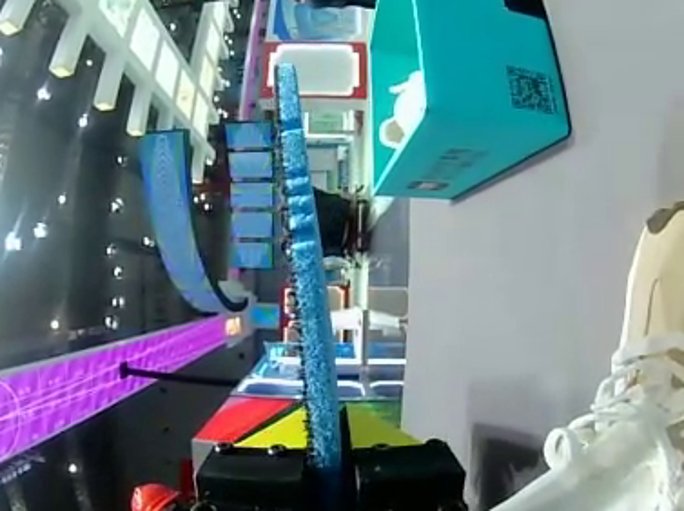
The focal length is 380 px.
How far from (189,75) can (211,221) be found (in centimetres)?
332.0

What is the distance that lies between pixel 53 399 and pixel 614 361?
20.480ft

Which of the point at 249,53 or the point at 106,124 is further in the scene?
the point at 249,53

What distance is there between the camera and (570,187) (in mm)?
295

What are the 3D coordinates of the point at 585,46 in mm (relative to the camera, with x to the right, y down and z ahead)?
(206, -178, 241)

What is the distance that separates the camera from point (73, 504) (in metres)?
4.223

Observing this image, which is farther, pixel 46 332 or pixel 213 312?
pixel 213 312

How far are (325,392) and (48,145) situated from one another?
6223 mm

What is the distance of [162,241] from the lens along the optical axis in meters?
6.750

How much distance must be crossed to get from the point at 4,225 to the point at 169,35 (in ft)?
17.091

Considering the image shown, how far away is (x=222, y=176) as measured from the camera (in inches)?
291.74

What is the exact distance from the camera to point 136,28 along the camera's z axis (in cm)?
559.6

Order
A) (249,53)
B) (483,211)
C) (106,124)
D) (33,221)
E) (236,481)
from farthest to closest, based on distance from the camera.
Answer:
(249,53) → (106,124) → (33,221) → (483,211) → (236,481)

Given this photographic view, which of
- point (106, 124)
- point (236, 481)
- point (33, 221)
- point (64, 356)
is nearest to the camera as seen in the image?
point (236, 481)

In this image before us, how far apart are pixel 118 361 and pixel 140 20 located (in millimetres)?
6408

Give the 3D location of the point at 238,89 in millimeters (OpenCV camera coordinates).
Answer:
(-2284, -3738, 7831)

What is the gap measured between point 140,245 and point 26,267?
110.41 inches

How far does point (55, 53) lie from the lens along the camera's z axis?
404.4 centimetres

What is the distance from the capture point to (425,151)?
37.7cm

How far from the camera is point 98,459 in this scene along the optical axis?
16.853 ft

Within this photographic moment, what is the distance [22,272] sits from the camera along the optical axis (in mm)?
3961

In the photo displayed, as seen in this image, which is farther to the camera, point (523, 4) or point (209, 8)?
point (209, 8)

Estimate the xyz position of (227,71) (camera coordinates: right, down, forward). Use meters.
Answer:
(-2.567, -4.225, 7.786)
